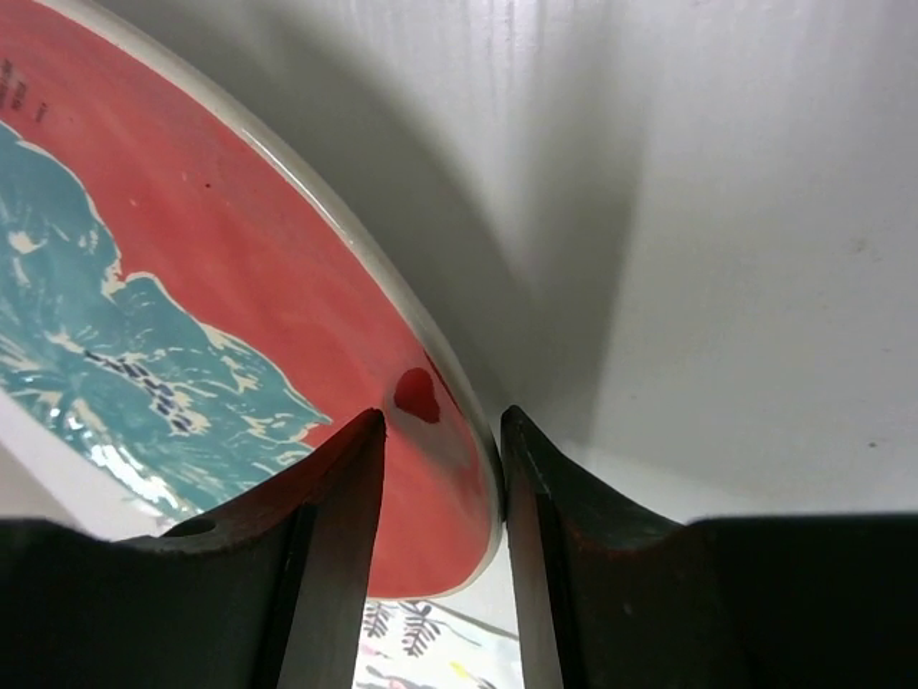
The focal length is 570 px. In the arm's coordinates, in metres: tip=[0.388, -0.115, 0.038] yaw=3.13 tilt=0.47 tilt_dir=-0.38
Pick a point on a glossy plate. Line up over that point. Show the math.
Glossy plate: pixel (202, 312)
Spot straight below the gripper: (441, 422)
Offset right in the image ~ -0.076 m
Offset up in the image ~ 0.014 m
Image right, in the arm's axes = (cos(yaw), sin(yaw)) = (cos(3.13), sin(3.13)) = (-1.000, 0.012)
Image up, in the arm's axes = (-sin(yaw), cos(yaw)) = (-0.012, -1.000)
Move = offset right * image right + offset up * image up = -0.076 * (-1.000, 0.012) + 0.014 * (-0.012, -1.000) = (0.076, -0.015) m
New position = tip + move = (0.388, -0.115) + (0.076, -0.015) = (0.464, -0.130) m
Distance to move = sqrt(0.076**2 + (-0.015)**2) = 0.077 m
Lined up to begin with (within 0.02 m)? 0.077 >= 0.02, so no
